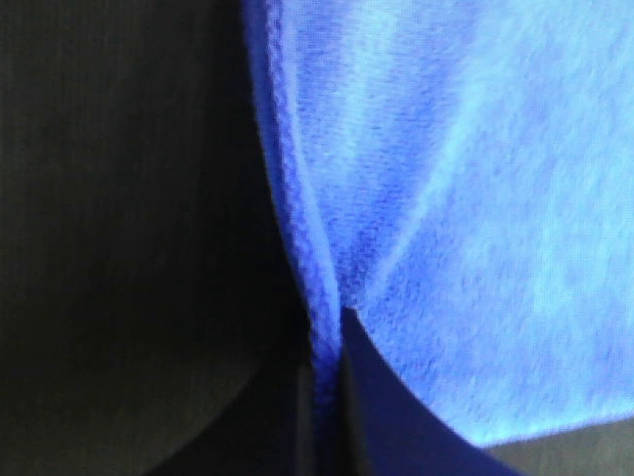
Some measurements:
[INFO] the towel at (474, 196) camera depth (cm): 13
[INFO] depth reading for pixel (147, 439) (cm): 11
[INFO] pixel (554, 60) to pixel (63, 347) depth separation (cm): 3
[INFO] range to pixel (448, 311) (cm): 13
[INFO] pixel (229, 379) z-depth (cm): 11
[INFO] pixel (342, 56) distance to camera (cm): 11
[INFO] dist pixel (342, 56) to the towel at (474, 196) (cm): 5
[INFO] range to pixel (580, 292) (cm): 14
